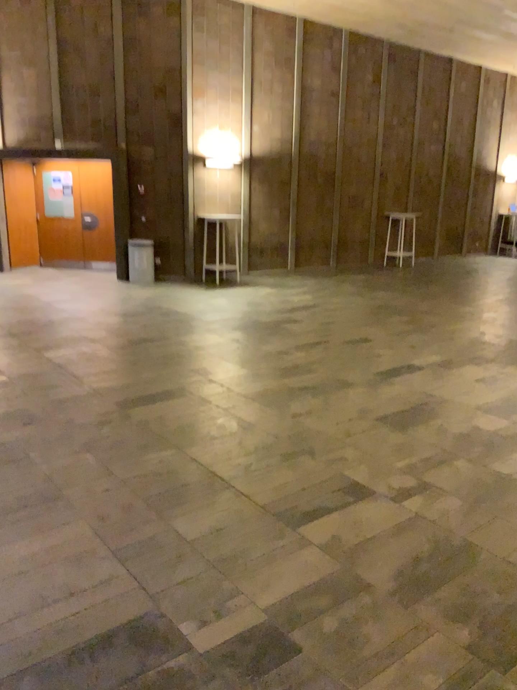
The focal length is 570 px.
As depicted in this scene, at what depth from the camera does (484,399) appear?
454 centimetres

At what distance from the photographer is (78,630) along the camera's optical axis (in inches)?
81.2

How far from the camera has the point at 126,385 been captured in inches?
186

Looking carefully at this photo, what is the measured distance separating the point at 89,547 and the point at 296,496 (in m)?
1.09

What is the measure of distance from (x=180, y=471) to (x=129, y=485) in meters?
0.31

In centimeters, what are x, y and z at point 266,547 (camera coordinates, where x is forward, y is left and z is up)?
(259, -4, -95)

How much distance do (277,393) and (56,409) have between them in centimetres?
168

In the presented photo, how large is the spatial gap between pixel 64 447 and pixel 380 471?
1932mm

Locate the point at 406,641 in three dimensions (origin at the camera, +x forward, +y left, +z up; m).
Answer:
(2.06, -0.54, -1.09)

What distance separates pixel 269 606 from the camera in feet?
7.23

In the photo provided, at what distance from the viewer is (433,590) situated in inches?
91.4

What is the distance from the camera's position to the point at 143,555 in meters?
2.51

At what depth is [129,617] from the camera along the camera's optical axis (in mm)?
2143

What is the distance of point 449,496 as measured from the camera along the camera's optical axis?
121 inches

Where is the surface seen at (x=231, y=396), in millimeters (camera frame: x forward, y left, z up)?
(4520, 204, -464)

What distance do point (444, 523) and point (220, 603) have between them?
1220 millimetres

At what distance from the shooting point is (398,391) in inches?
184

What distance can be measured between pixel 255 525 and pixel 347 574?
54 cm
